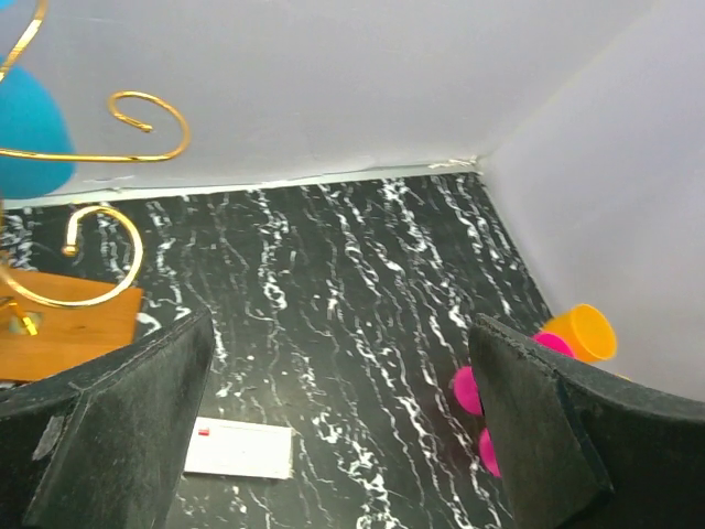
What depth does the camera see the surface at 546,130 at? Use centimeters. 85.0 centimeters
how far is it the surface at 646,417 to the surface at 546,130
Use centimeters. 91.3 centimeters
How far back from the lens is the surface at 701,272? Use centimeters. 66.4 centimeters
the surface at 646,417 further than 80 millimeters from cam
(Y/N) N
